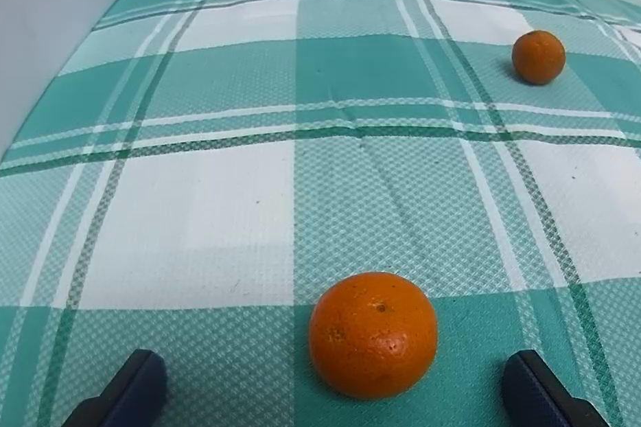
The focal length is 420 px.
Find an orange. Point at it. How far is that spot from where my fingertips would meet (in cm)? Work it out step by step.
Where the fingertips would meet: at (329, 347), depth ≈ 13.1 cm
Orange: at (371, 326), depth ≈ 9.5 cm
Forward = object depth - fingertip depth = 9.5 - 13.1 = -3.6 cm
Right of the fingertips ≈ 1.0 cm
Down from the fingertips ≈ -1.4 cm
Distance = sqrt(forward^2 + right^2 + down^2) = sqrt((-3.6)^2 + 1.0^2 + (-1.4)^2) = 4.0 cm
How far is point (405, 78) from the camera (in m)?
0.20
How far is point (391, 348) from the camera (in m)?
0.09
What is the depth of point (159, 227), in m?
0.15
